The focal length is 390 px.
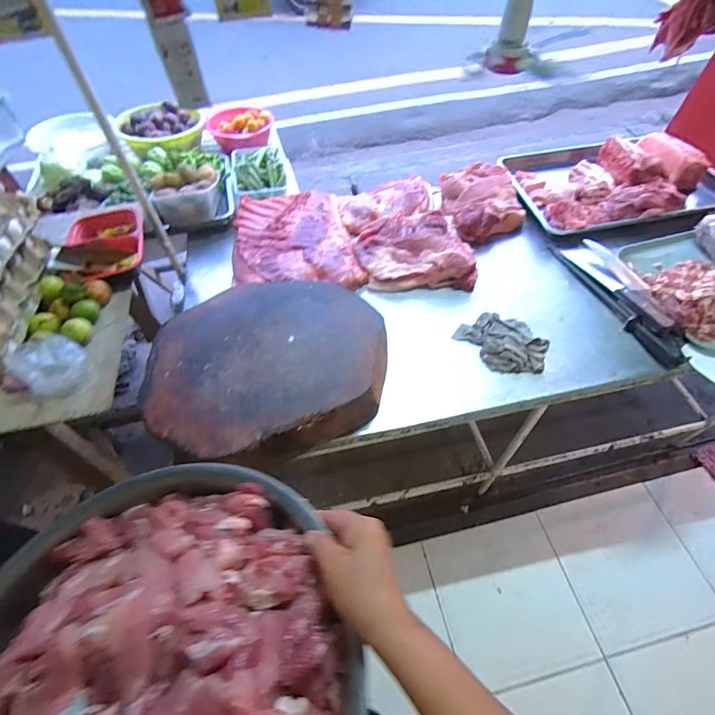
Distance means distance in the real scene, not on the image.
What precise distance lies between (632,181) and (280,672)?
1.393 m

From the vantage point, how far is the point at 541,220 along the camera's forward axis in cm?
107.3

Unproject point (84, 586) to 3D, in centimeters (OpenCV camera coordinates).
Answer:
(-26.6, 22.3, 38.3)

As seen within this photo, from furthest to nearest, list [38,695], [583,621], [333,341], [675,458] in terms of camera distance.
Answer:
1. [675,458]
2. [583,621]
3. [333,341]
4. [38,695]

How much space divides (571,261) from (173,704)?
111.3cm

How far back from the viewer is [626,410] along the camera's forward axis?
158.2 cm

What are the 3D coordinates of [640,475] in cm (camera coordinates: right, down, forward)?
(97.3, 40.7, 135.1)

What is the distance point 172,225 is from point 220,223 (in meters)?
0.125

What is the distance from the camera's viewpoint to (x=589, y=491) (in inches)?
52.36

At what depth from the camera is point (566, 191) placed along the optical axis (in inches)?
45.47

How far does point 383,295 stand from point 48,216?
0.842 m

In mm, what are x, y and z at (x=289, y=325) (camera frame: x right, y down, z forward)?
(-137, -65, 790)

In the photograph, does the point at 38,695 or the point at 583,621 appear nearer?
the point at 38,695

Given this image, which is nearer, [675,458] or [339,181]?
[675,458]

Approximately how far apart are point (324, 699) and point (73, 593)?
0.844 feet

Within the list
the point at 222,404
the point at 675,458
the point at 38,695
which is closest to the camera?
the point at 38,695

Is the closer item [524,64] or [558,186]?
[524,64]

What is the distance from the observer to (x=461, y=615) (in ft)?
3.659

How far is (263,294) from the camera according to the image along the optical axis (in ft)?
2.757

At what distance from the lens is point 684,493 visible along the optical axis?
4.310 ft

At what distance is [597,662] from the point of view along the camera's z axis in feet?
3.525

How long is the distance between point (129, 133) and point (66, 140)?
244 mm

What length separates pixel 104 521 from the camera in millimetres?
428
